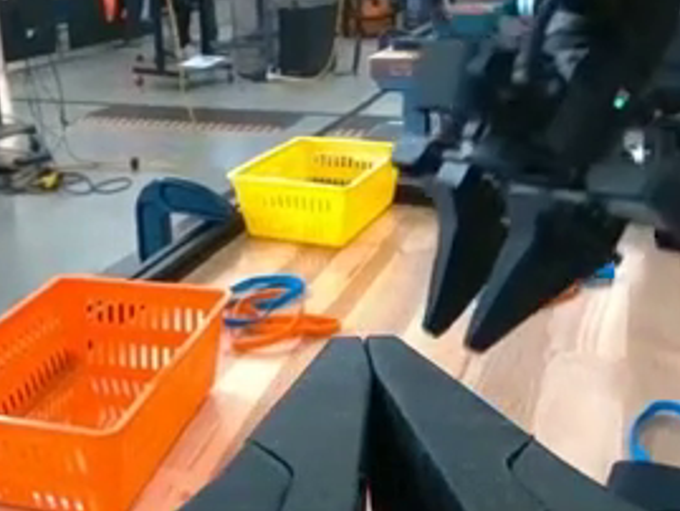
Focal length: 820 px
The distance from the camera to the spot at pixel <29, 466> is 36 centimeters.
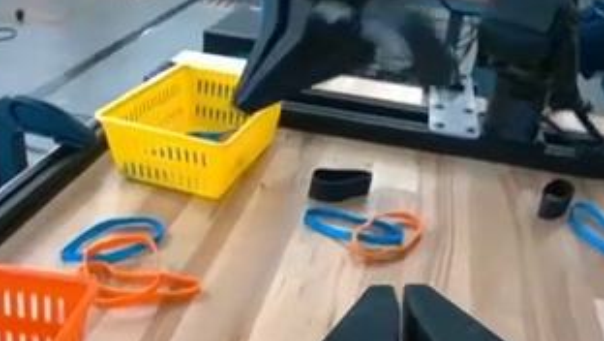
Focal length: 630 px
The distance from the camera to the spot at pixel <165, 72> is 60 centimeters.
